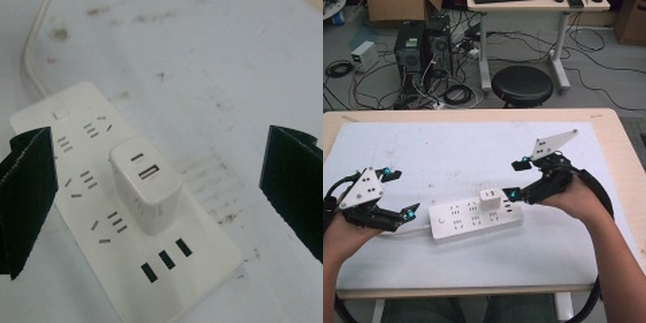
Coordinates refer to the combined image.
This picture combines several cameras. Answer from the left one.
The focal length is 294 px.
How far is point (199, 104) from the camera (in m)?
0.305
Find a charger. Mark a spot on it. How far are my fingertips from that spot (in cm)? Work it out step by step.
Where the fingertips would meet: at (158, 178), depth ≈ 11.2 cm
Charger: at (146, 182), depth ≈ 16.6 cm
Ahead = object depth - fingertip depth = 16.6 - 11.2 = 5.4 cm
Right of the fingertips ≈ -0.3 cm
Down from the fingertips ≈ 0.5 cm
Distance = √(ahead² + right² + down²) = √(5.4² + (-0.3)² + 0.5²) = 5.4 cm
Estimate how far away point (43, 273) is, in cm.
21.6
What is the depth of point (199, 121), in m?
0.291
